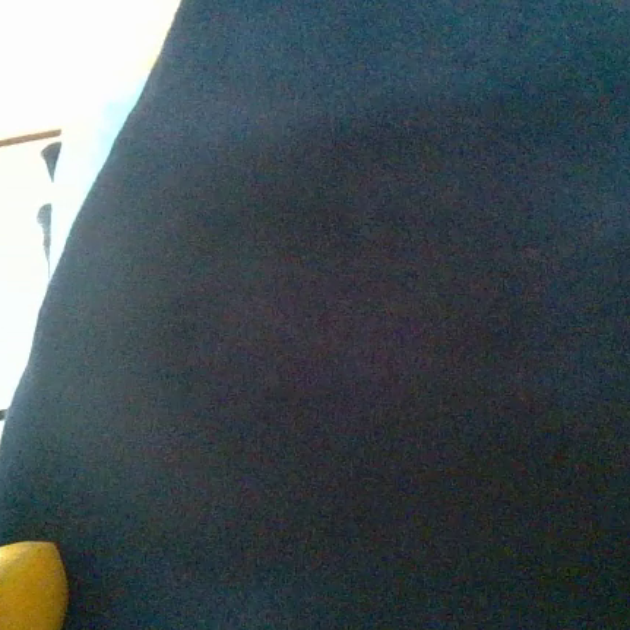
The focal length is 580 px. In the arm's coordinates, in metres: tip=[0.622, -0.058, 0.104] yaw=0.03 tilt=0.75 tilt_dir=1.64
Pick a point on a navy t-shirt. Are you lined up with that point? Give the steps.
Navy t-shirt: pixel (424, 335)
Going straight down, the gripper lands at: (347, 569)
Error right in the image ≈ 0.014 m
Error up in the image ≈ 0.040 m
Image right, in the arm's axes = (cos(yaw), sin(yaw)) = (cos(0.03), sin(0.03)) = (1.000, 0.030)
Image up, in the arm's axes = (-sin(yaw), cos(yaw)) = (-0.030, 1.000)
Move = error right × image right + error up × image up = 0.014 × (1.000, 0.030) + 0.040 × (-0.030, 1.000) = (0.013, 0.040) m
New position = tip + move = (0.622, -0.058) + (0.013, 0.040) = (0.635, -0.018) m
Distance to move = √(0.013² + 0.040²) = 0.042 m
Lined up (within 0.02 m)? 0.042 ≥ 0.02, so no
